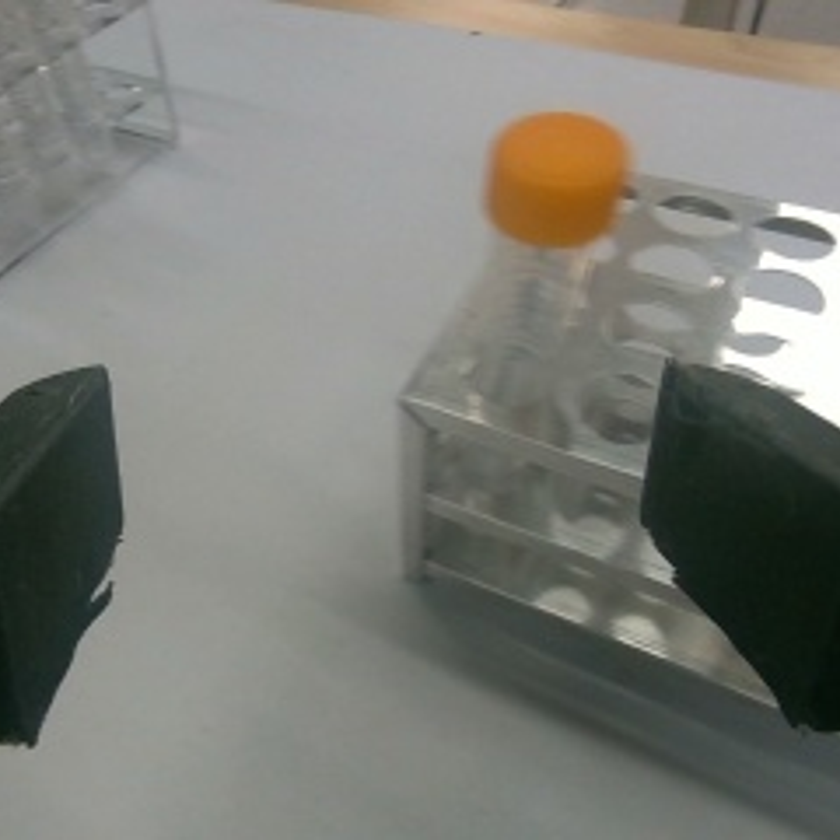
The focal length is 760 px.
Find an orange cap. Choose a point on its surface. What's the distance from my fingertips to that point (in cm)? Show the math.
Where the fingertips would meet: pixel (388, 464), depth ≈ 11.2 cm
Orange cap: pixel (558, 166), depth ≈ 11.1 cm
Ahead = object depth − fingertip depth = 11.1 − 11.2 = -0.1 cm
Right of the fingertips ≈ 2.5 cm
Down from the fingertips ≈ -4.4 cm
Total distance = √(ahead² + right² + down²) = √((-0.1)² + 2.5² + (-4.4)²) = 5.1 cm
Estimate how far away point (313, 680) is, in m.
0.19
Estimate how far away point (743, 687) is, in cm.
17.1
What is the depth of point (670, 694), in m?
0.18
